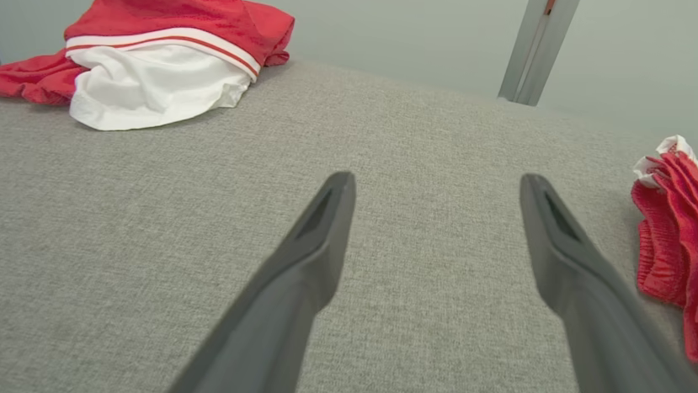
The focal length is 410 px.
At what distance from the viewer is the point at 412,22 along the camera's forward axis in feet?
2.233

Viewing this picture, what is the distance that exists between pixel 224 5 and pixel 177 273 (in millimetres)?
235

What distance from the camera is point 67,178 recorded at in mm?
271

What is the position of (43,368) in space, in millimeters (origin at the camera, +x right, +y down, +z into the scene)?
(-122, 69, 189)

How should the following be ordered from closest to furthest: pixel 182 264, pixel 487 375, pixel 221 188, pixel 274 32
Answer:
pixel 487 375 < pixel 182 264 < pixel 221 188 < pixel 274 32

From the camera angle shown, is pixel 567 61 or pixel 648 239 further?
pixel 567 61

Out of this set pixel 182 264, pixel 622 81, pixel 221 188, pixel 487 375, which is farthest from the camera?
pixel 622 81

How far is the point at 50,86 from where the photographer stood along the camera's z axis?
316 mm

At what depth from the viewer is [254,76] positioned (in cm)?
36.8

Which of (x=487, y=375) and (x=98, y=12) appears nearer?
(x=487, y=375)

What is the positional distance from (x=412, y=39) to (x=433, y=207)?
1.709ft

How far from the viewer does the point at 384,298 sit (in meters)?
0.215

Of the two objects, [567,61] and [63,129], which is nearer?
[63,129]

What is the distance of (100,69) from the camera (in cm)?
31.4

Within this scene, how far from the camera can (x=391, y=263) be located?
0.231m

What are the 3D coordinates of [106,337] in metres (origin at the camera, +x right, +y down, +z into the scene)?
(-0.102, 0.060, 0.199)

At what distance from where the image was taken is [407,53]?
71.7 cm

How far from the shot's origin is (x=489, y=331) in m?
0.203

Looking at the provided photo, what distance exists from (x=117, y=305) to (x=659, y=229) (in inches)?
11.74

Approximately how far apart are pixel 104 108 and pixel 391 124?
0.208m

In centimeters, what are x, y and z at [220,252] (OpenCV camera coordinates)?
(-6.6, 2.9, 23.2)

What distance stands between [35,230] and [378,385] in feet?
0.634

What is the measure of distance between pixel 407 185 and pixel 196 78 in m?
0.186
